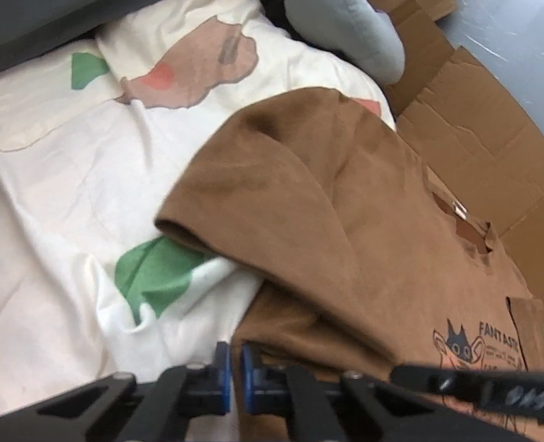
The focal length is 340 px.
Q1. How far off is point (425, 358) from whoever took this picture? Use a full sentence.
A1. The z-distance from the camera to point (425, 358) is 8.6 inches.

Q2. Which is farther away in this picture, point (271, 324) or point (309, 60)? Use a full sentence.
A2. Measured from the camera, the farther of point (271, 324) and point (309, 60) is point (309, 60).

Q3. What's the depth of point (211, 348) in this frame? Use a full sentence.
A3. The camera depth at point (211, 348) is 5.7 inches.

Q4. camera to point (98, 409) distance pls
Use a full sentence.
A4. The depth of point (98, 409) is 2.4 inches.

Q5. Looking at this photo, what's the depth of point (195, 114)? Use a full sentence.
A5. In this image, the depth of point (195, 114) is roughly 9.6 inches.

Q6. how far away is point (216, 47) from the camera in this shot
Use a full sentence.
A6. The distance between the lens and point (216, 47) is 10.7 inches.

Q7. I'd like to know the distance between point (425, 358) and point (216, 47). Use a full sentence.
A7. A string stretched from point (425, 358) to point (216, 47) would measure 12.2 inches.

